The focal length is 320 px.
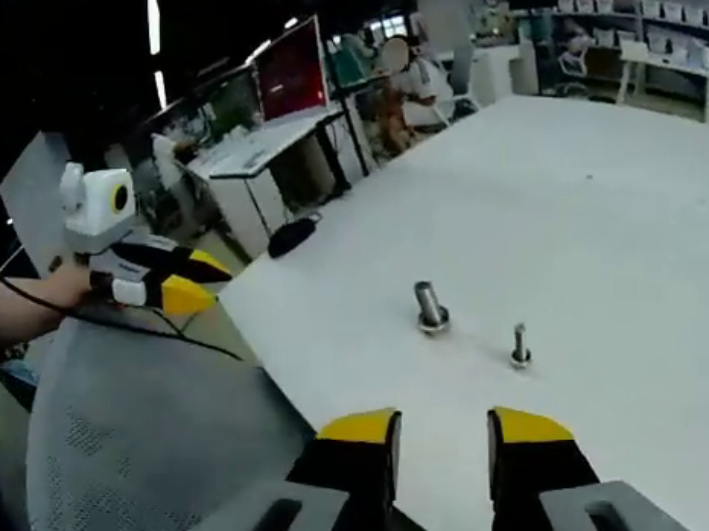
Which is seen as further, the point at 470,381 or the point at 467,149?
the point at 467,149

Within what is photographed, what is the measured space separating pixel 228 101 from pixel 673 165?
5.127 m

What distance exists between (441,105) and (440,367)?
7.275 ft

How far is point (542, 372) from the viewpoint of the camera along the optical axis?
0.853 feet

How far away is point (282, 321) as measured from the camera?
0.476 meters

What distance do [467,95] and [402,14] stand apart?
3489 millimetres

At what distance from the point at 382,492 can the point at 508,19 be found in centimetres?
492.8

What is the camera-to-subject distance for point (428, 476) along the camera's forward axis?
233 mm

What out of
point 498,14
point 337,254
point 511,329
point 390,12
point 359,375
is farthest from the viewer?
point 390,12

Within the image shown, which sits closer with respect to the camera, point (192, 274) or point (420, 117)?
point (192, 274)

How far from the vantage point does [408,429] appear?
0.909 ft

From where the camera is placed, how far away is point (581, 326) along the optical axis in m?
0.273

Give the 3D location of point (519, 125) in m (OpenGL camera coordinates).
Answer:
(0.444, 0.403, -0.757)

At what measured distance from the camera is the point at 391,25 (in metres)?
4.212

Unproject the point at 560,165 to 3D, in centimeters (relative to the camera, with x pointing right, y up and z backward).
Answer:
(40.1, 20.8, -52.4)

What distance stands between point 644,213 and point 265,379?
2.015ft

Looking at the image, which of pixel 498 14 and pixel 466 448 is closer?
pixel 466 448

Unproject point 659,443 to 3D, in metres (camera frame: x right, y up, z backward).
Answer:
(0.246, -0.157, -0.147)

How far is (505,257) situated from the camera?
1.302 ft

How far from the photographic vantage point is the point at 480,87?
2878 millimetres

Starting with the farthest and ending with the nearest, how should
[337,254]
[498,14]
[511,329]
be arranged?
1. [498,14]
2. [337,254]
3. [511,329]

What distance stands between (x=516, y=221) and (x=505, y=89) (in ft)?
11.765

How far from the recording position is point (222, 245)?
311.0 centimetres
